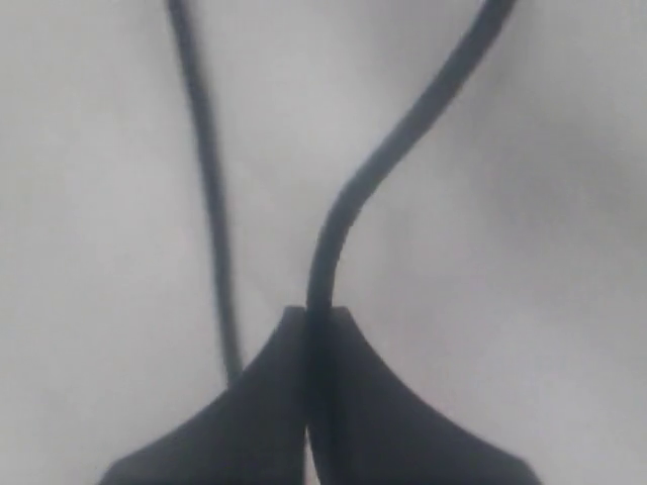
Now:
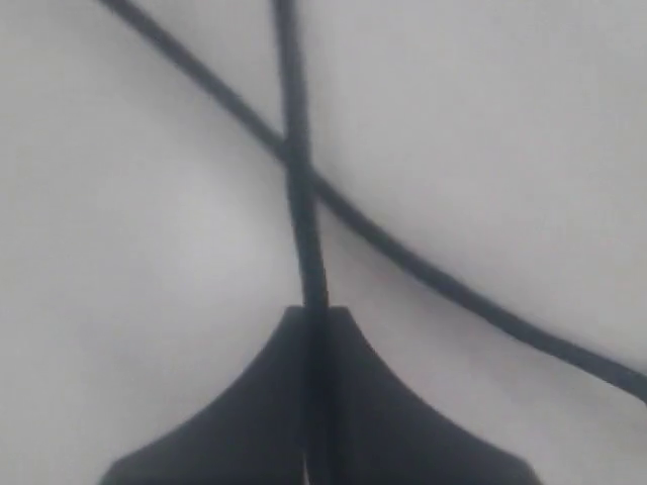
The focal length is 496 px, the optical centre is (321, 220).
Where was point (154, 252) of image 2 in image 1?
[368, 232]
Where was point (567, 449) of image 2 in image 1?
out of view
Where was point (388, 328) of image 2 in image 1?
[614, 331]
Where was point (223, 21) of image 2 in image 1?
out of view
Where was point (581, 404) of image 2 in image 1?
out of view
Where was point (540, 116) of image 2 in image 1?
out of view
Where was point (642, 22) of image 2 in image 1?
out of view
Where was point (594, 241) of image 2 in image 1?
out of view
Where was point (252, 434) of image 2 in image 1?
on the gripper
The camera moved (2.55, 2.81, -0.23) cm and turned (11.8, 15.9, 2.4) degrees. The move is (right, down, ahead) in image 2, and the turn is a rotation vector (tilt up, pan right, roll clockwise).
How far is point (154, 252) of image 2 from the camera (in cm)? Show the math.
Match in image 1: (368, 232)
Lens distortion: small
With the camera's turn undone = (368, 232) rotated by (-11.8, -15.9, -2.4) degrees = (231, 339)
Shift in y = 339 − 252 = 87 px
Pixels from centre = 339 − 220 = 119 px
Depth = (focal length × move down − pixels from centre × move ahead) ÷ shift = (496 × 2.81 − 119 × (-0.23)) ÷ 87 = (1393.76 − (-27.37)) ÷ 87 = 1421.13 ÷ 87 = 16.3 cm
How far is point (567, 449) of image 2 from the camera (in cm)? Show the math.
Match in image 1: out of view, so can't triangulate
Estimated depth ≈ 16.8 cm
